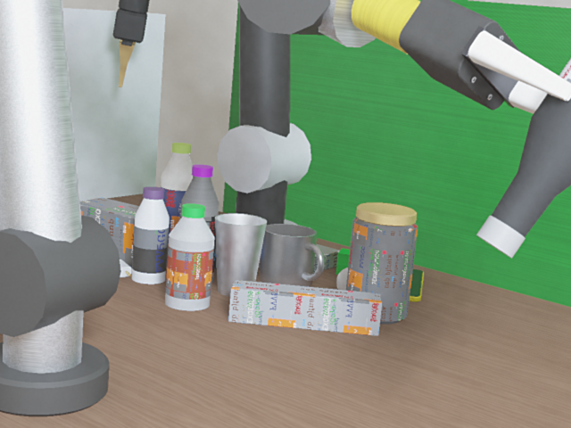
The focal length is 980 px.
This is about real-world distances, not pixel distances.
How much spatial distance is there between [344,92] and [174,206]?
56.6 cm

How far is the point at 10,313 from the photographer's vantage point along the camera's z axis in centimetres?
92.9

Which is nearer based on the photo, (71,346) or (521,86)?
(521,86)

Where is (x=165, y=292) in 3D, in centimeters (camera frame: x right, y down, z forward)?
(-16.0, 10.4, 131.5)

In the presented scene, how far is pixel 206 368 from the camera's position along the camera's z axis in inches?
43.24

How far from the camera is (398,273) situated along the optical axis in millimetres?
1289

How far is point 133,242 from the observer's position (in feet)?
4.741

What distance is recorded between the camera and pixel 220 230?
1.349m

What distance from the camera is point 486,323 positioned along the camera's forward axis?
1350 mm

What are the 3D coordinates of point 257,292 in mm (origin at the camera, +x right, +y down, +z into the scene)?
(-36, 100, 1252)

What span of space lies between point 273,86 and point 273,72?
0.021 meters

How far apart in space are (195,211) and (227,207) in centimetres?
93.5

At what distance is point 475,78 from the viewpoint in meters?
0.746

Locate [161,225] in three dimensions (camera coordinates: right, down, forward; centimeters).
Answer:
(-17.5, 1.6, 138.1)

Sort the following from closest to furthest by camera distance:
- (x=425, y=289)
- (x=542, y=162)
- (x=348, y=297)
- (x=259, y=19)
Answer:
(x=542, y=162) < (x=259, y=19) < (x=348, y=297) < (x=425, y=289)

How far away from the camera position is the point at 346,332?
4.127 ft

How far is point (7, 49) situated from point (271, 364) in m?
0.460

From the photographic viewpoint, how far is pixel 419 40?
749mm

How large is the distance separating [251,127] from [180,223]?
33.8 cm

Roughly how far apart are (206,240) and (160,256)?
0.135m

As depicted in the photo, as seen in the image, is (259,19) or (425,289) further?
(425,289)

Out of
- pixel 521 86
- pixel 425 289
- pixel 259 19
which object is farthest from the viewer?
pixel 425 289

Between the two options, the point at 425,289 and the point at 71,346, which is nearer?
the point at 71,346
